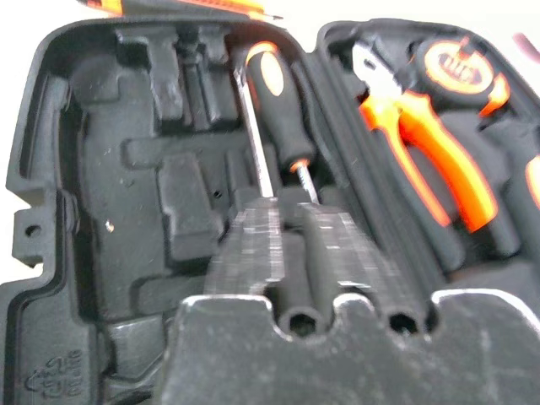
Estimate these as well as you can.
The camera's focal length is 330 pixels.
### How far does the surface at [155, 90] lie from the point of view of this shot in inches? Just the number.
6.6

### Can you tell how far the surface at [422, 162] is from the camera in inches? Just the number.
7.0

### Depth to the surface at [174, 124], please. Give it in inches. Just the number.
6.6

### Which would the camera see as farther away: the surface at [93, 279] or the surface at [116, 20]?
surface at [116, 20]

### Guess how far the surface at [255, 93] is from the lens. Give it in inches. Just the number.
7.1

